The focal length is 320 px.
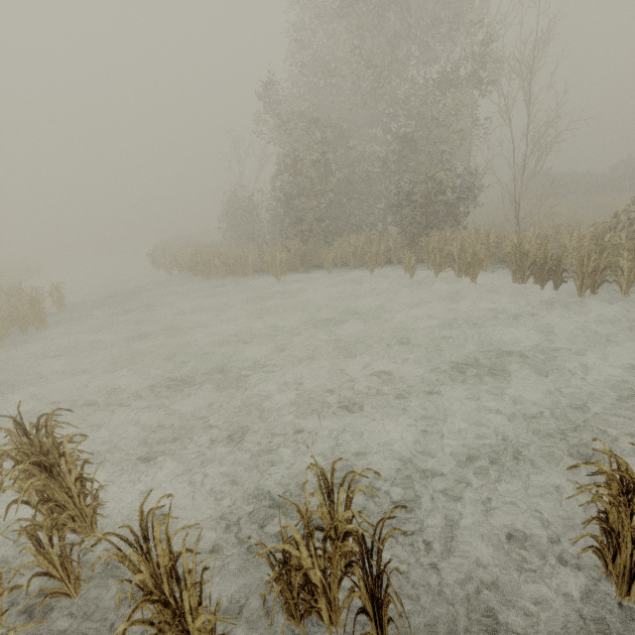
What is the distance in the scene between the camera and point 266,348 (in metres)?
9.91

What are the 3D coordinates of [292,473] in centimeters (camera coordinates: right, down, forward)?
(-41, 256, 521)

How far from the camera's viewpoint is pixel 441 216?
1655cm

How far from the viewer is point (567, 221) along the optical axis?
20922 millimetres

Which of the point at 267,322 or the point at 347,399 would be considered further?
the point at 267,322

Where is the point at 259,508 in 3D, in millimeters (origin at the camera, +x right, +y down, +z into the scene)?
(-856, 2817, 4684)

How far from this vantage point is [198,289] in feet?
60.7

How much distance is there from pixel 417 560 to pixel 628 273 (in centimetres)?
1050

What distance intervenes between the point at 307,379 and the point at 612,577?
5786 mm

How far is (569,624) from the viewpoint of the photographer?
3.05 metres

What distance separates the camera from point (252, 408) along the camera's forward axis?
7062 millimetres

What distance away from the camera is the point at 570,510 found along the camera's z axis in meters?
4.05

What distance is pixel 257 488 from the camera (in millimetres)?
5020

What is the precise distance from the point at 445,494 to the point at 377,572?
7.78 feet

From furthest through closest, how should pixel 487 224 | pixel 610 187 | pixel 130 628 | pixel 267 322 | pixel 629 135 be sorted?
1. pixel 629 135
2. pixel 610 187
3. pixel 487 224
4. pixel 267 322
5. pixel 130 628

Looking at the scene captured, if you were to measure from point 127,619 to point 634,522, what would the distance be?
422 cm

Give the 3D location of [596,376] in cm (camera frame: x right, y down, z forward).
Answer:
(565, 119, 643)

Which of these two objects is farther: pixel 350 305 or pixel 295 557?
pixel 350 305

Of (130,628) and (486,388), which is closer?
(130,628)

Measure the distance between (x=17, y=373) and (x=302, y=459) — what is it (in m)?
11.0

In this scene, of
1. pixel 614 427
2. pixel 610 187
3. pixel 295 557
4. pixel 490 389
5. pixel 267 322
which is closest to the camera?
pixel 295 557

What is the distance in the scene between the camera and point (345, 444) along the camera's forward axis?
5.66 meters
